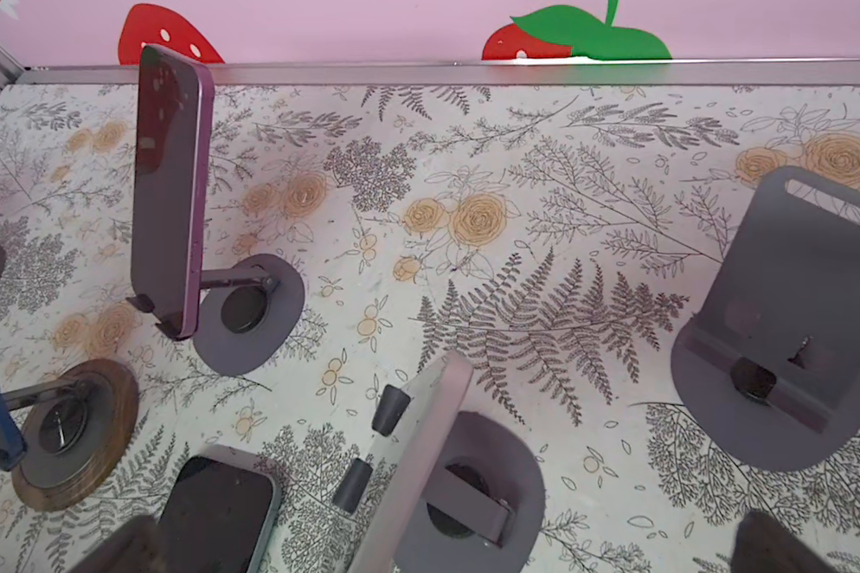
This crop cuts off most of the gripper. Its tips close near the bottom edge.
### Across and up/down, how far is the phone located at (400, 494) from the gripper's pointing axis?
1.0 centimeters to the left, 3.0 centimeters down

